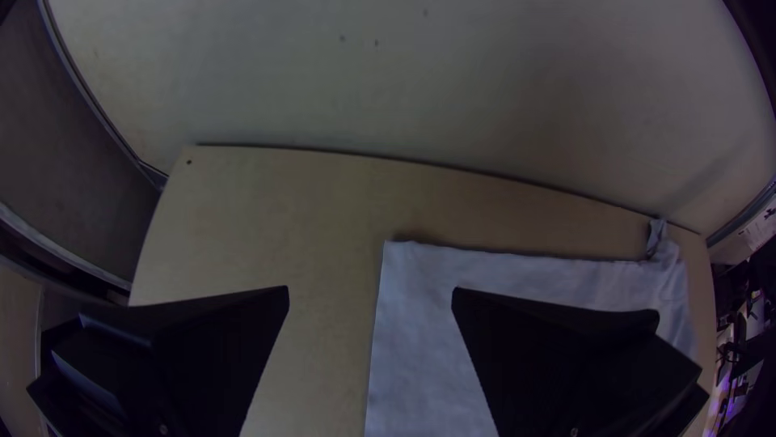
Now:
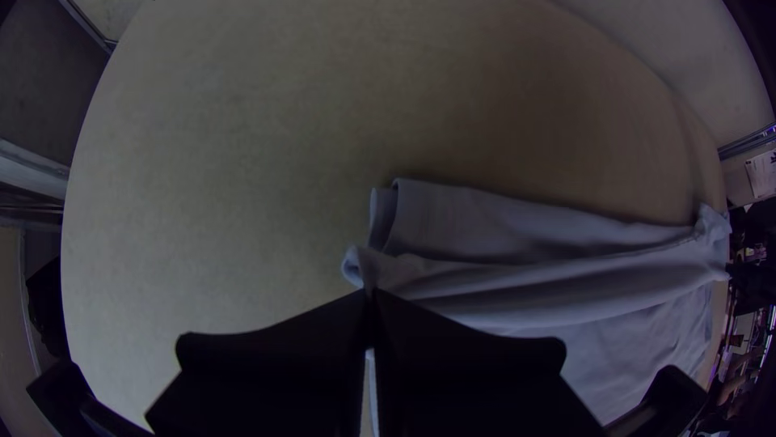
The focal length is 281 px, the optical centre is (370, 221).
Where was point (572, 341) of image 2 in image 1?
out of view
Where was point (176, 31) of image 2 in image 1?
[214, 224]
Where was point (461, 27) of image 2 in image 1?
[447, 254]
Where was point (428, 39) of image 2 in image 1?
[417, 275]
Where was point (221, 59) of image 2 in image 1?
[258, 279]
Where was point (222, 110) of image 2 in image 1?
hidden
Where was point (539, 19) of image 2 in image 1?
[523, 211]
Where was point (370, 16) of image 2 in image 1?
[374, 251]
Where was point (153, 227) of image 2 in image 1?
hidden
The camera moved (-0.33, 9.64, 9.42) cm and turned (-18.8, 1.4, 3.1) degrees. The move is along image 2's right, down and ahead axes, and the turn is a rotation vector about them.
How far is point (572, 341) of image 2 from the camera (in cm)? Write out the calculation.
Same point in image 1: out of view, so can't triangulate
Estimated depth ≈ 15.1 cm
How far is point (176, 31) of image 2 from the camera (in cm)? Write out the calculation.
Same point in image 1: (214, 224)
Lens distortion: too large to triangulate
Estimated depth ≈ 15.9 cm
